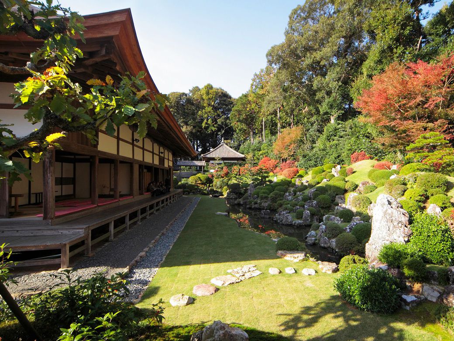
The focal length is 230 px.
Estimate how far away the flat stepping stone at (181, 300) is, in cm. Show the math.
Opposite edges: (169, 302), (193, 298)
True size ≈ 38.5 cm
Size in the image = √((193 - 169)² + (302 - 298)²) = 24 px
Distance = focal length · true size / size in the image = 230 · 38.5 / 24 = 369.0 cm
